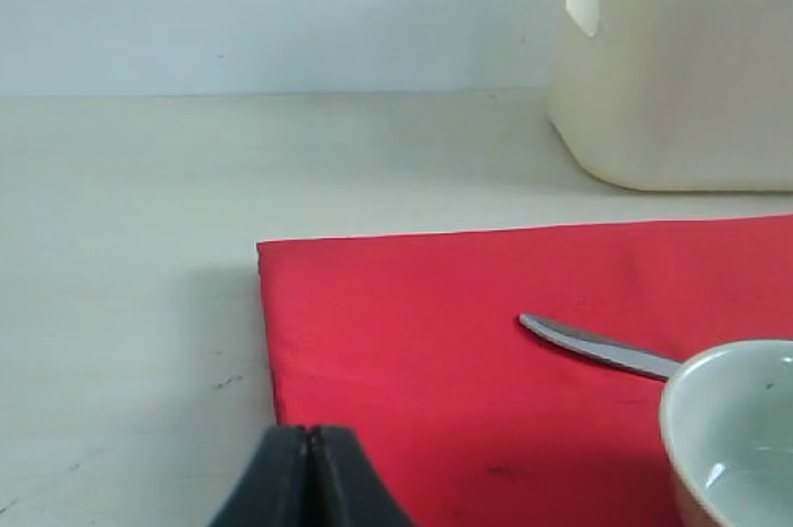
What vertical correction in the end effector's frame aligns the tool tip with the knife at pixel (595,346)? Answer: 8.8cm down
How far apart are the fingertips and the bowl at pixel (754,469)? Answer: about 26.1cm
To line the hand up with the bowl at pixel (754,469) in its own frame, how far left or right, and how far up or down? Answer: 17.4cm right and 10.8cm down
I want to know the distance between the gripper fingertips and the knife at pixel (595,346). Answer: about 28.0cm
